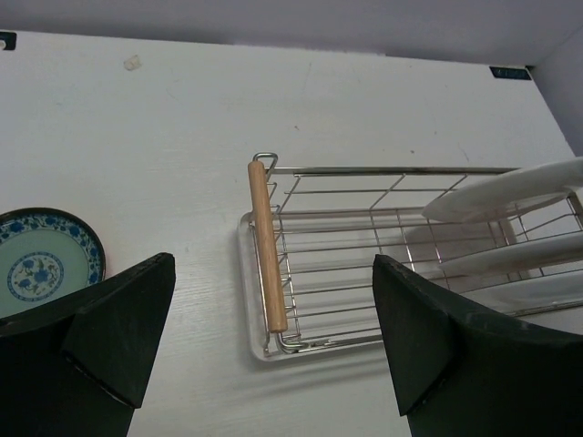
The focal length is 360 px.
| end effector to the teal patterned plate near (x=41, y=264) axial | 12.4 cm. |
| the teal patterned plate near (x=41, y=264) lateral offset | 25.9 cm left. |
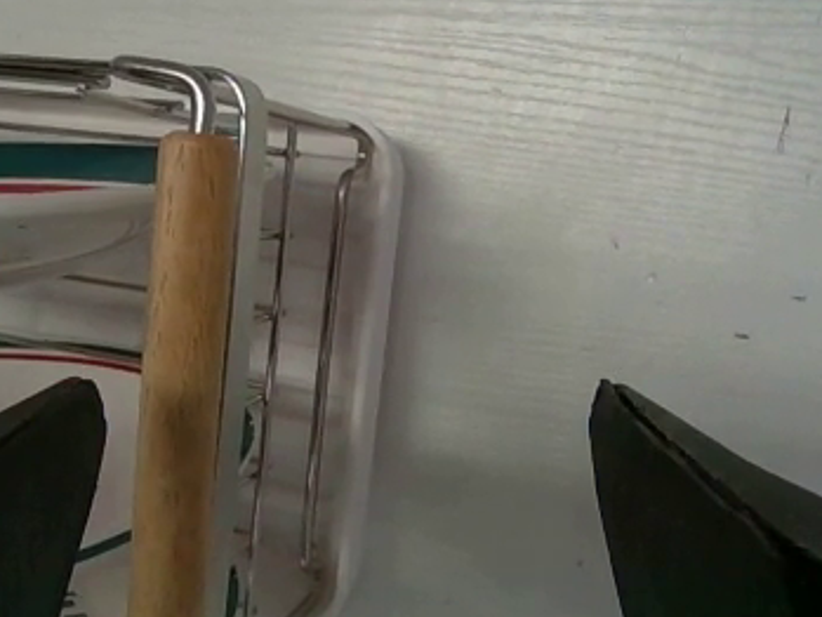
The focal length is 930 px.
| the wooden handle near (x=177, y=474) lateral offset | 3.2 cm left. |
